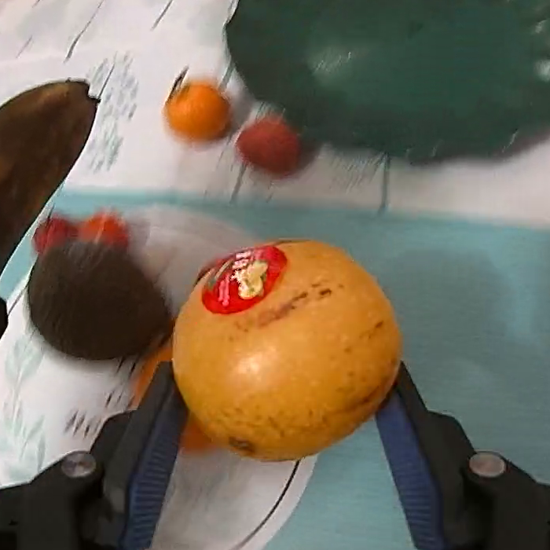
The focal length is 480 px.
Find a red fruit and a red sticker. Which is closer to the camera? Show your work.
Red fruit: at (268, 144), depth ≈ 24.3 cm
Red sticker: at (241, 278), depth ≈ 9.6 cm
Compare the depths: 9.6 < 24.3
Answer: red sticker
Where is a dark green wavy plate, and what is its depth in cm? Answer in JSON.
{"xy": [425, 48], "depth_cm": 28.2}
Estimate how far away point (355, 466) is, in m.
0.19
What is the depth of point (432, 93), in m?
0.26
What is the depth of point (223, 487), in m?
0.20
